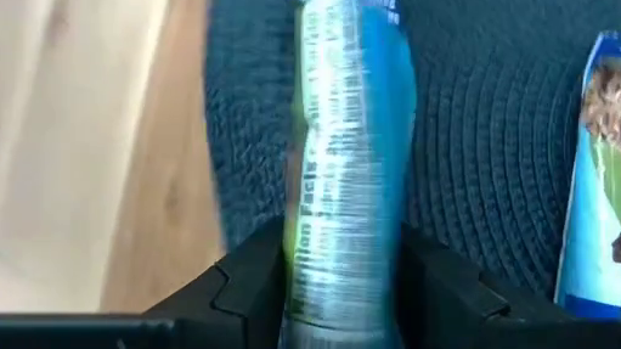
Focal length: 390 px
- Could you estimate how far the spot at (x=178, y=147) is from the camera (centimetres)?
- About 14.6 centimetres from the camera.
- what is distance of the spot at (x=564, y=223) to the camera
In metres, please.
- Its depth is about 0.137 metres.
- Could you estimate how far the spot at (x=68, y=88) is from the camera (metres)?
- The camera is 0.148 metres from the spot at (x=68, y=88).
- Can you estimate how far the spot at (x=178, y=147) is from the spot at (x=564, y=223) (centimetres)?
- Close to 14.1 centimetres.
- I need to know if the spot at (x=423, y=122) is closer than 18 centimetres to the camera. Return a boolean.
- true
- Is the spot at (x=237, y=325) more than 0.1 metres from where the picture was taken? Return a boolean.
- false
